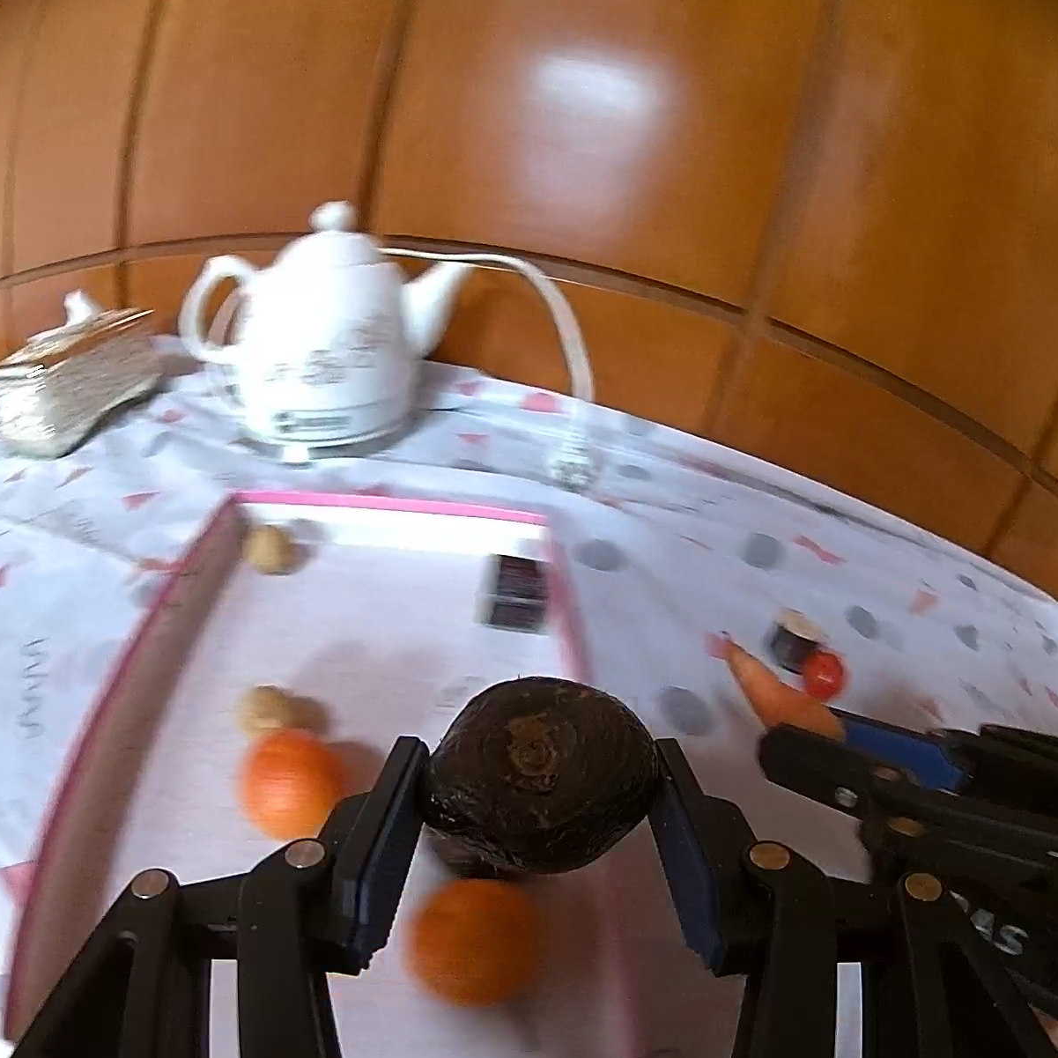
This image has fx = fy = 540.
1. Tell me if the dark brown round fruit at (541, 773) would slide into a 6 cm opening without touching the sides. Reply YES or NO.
YES
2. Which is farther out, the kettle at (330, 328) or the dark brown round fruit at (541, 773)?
the kettle
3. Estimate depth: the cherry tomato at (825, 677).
roughly 27.1 cm
